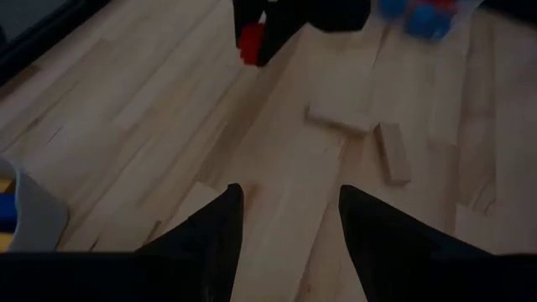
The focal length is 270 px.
Prompt: What's the lateral misalignment of the wooden block located at <396, 166> relative to the jaws in cm? Answer in JSON. Count left as positive.
Response: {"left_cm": -13.1}

Prompt: How much more forward travel do the fingers need to be level with the wooden block located at <396, 166> in cm? Answer in JSON.
Response: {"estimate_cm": 18.6}

